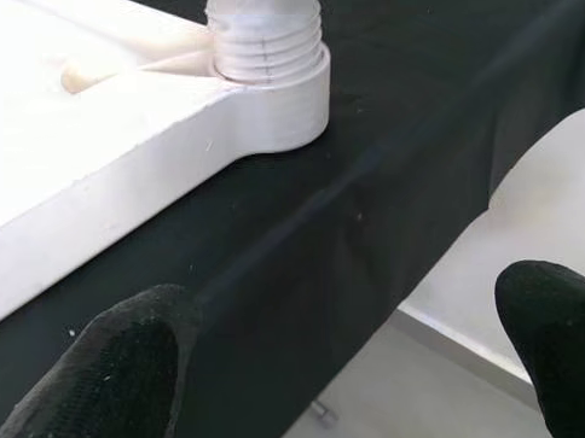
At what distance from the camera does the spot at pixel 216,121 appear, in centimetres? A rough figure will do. 22 centimetres.
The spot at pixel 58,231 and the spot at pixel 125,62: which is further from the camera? Probably the spot at pixel 125,62.
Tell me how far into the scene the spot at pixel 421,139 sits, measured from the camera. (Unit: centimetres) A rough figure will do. 25 centimetres from the camera.
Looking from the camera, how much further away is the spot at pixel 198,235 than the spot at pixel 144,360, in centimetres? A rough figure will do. 13 centimetres behind.
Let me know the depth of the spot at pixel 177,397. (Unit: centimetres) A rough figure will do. Around 9 centimetres.
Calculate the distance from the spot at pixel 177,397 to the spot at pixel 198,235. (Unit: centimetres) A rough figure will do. Roughly 12 centimetres.
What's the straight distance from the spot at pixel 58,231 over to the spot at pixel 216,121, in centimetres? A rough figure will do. Approximately 8 centimetres.
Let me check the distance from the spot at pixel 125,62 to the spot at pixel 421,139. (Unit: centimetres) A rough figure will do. Approximately 16 centimetres.
